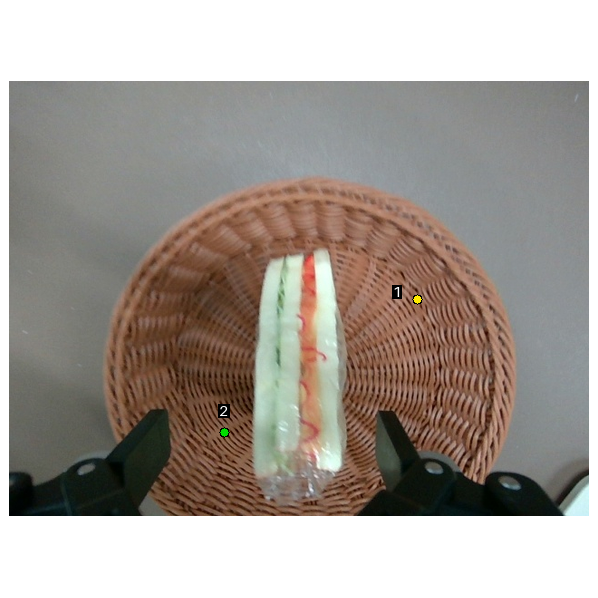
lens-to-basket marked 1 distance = 11 inches
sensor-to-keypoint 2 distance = 12 inches
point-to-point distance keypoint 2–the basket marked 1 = 8 inches
